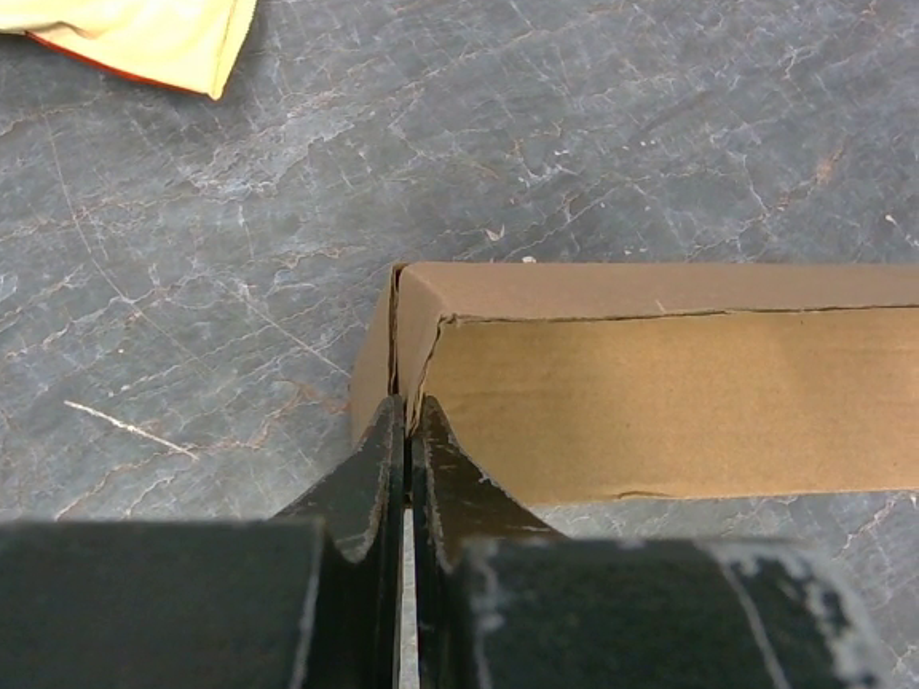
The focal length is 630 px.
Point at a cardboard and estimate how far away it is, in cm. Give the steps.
Position in the image: (591, 381)
Edges: (634, 495), (635, 265)
Apparent size = √((635 − 634)² + (495 − 265)²) = 230 px
Actual size ≈ 6.1 cm
Distance = focal length × actual size ÷ apparent size = 630 × 6.1 ÷ 230 = 16.7 cm
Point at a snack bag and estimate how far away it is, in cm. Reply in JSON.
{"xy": [155, 15], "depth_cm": 32.8}
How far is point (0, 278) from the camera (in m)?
0.31
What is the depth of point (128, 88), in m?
0.35
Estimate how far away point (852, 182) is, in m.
0.42
